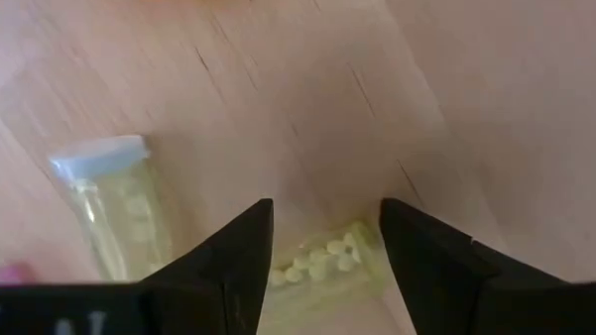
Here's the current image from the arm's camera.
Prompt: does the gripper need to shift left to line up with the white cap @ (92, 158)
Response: Yes

